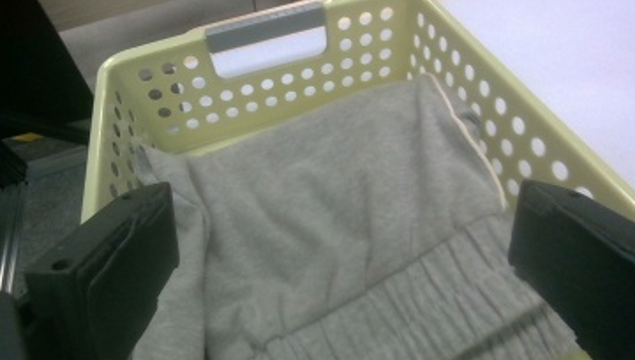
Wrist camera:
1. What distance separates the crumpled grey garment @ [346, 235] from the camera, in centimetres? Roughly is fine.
~20 centimetres
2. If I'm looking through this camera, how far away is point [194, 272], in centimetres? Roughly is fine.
~19 centimetres
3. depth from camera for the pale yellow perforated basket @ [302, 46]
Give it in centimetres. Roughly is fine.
~27 centimetres
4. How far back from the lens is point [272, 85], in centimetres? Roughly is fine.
~27 centimetres
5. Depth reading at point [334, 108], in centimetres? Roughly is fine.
~26 centimetres
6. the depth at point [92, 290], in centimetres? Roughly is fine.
~6 centimetres
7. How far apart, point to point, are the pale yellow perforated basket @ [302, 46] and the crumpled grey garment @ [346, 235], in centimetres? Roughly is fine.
~14 centimetres
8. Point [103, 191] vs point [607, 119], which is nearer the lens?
point [103, 191]
